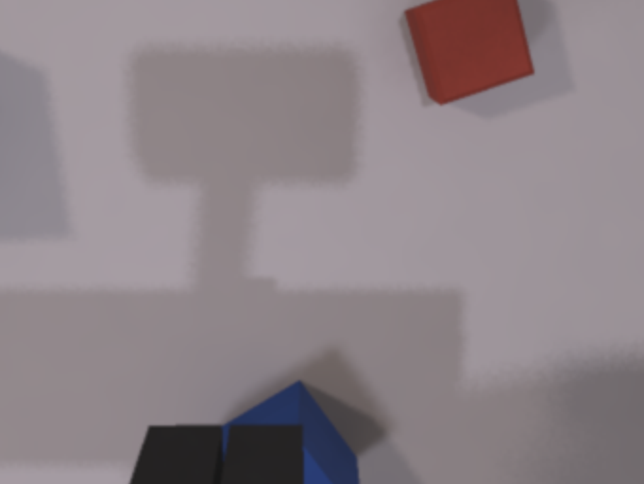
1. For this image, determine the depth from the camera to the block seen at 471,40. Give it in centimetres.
19.1 cm
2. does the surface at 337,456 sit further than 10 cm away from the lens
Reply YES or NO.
YES
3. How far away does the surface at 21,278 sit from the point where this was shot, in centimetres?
23.5 cm
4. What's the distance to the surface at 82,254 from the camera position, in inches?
9.2 in
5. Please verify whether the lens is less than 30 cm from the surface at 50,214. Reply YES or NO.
YES
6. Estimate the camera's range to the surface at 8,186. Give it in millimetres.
226 mm
